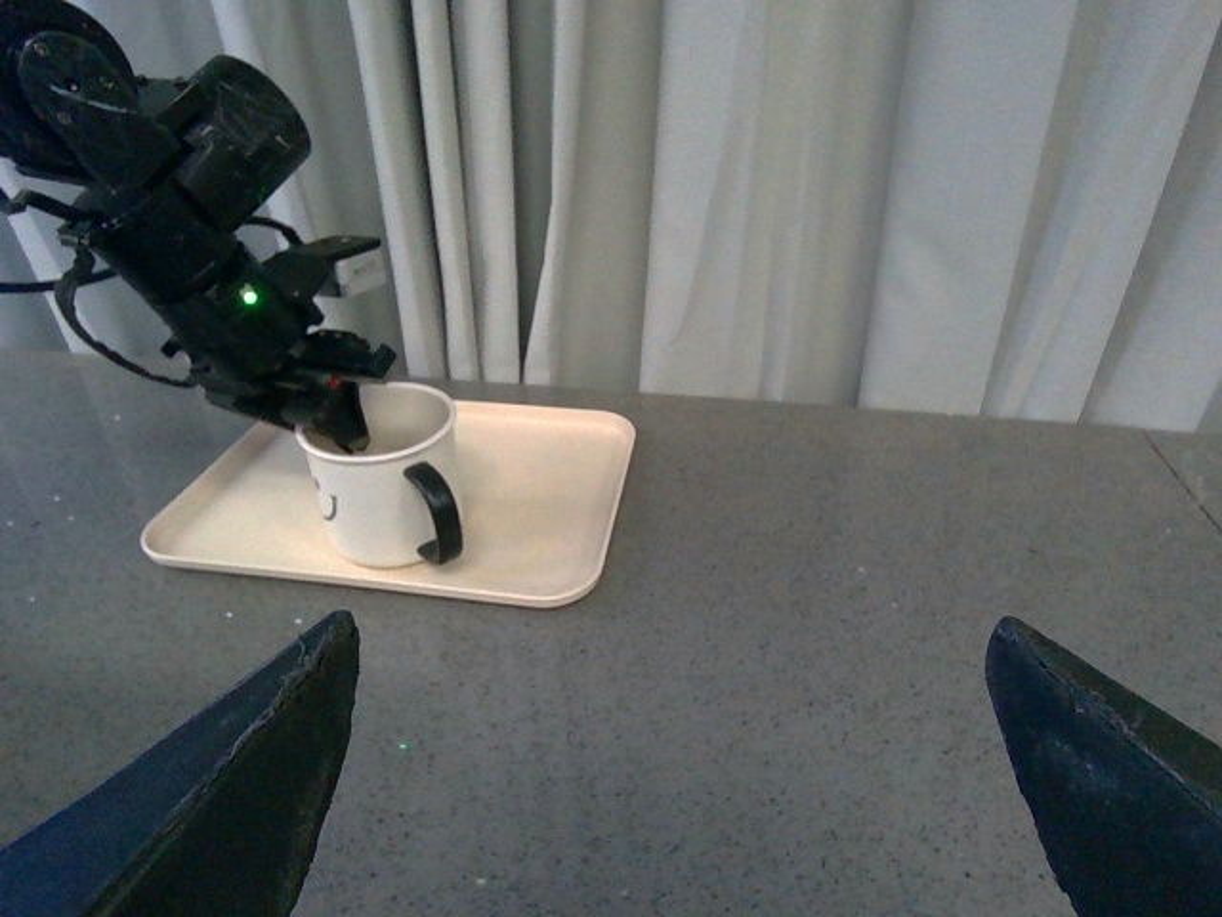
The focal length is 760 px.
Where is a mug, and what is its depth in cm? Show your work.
Pixel: (388, 497)
Endpoints: (314, 479), (455, 471)
Size in pixels = sqrt((455 - 314)^2 + (479 - 471)^2) = 141 px
Physical size ≈ 8.2 cm
Depth = focal length * physical size / size in pixels = 760 * 8.2 / 141 = 44.2 cm
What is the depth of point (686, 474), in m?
0.573
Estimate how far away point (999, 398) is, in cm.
62.1
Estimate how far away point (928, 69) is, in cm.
49.5
